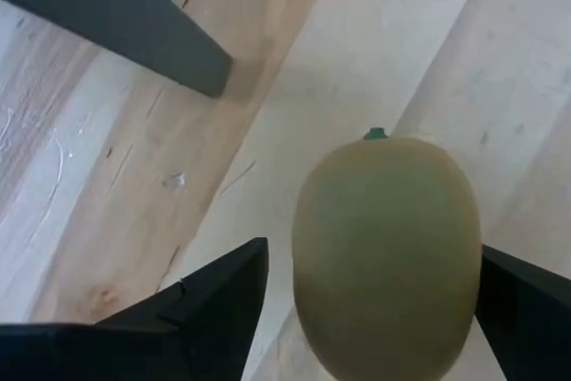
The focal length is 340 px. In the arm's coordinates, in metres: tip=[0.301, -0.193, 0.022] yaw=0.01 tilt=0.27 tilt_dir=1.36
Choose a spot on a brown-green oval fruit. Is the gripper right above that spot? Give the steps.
Brown-green oval fruit: pixel (386, 254)
Going straight down, the gripper lands at: (365, 253)
Error right in the picture: about 0.001 m
Error up in the picture: about 0.007 m
Picture right, in the arm's axes = (cos(yaw), sin(yaw)) = (cos(0.01), sin(0.01)) = (1.000, 0.010)
Picture up, in the arm's axes = (-sin(yaw), cos(yaw)) = (-0.010, 1.000)
Move = error right * picture right + error up * picture up = 0.001 * (1.000, 0.010) + 0.007 * (-0.010, 1.000) = (0.001, 0.007) m
New position = tip + move = (0.301, -0.193) + (0.001, 0.007) = (0.302, -0.186) m
Distance to move = sqrt(0.001^2 + 0.007^2) = 0.007 m
Lined up (within 0.02 m)? 0.007 < 0.02, so yes
